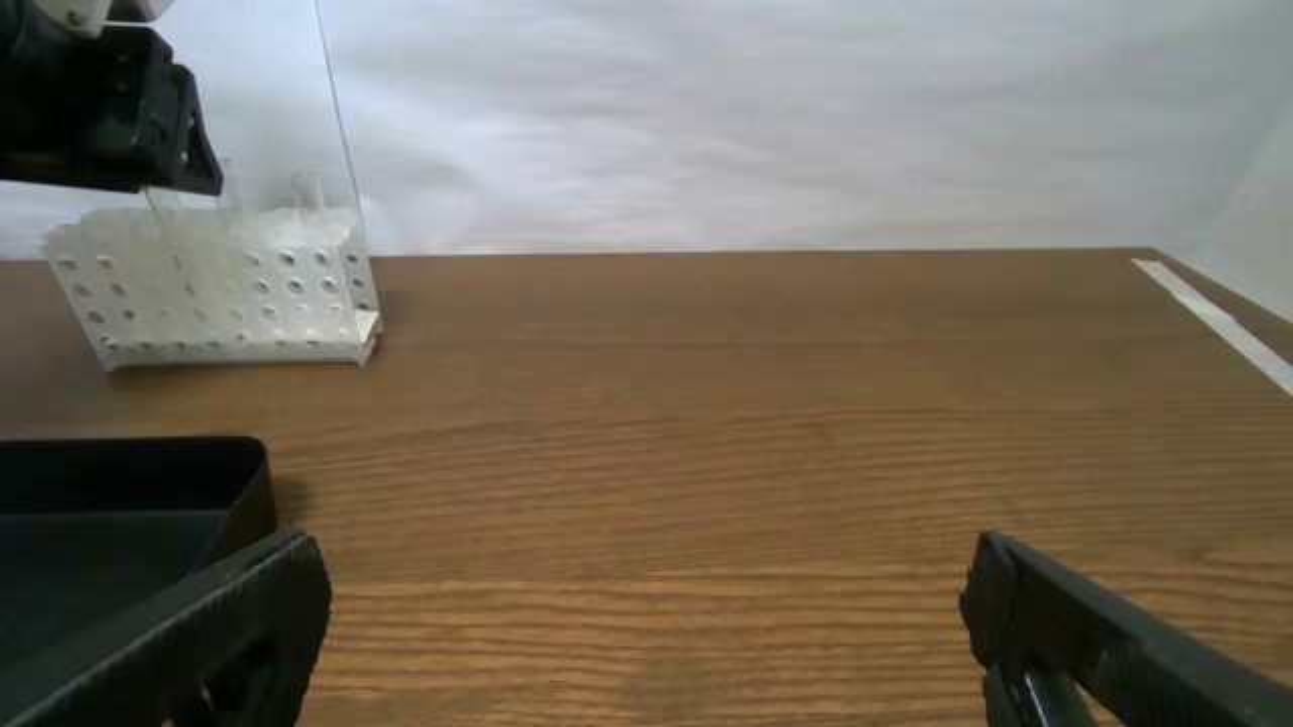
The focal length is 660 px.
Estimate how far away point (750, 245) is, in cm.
63.6
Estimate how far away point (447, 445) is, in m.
0.38
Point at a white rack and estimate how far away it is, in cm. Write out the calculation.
Location: (199, 285)
Edge pixels: (68, 296), (367, 264)
Span in the image = sqrt((367 - 68)^2 + (296 - 264)^2) = 301 px
Actual span: about 18.6 cm
Distance from the camera = focal length * actual span / span in the image = 660 * 18.6 / 301 = 40.8 cm
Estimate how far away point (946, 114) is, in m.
0.58
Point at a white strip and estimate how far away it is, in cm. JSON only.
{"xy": [1223, 324], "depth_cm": 53.4}
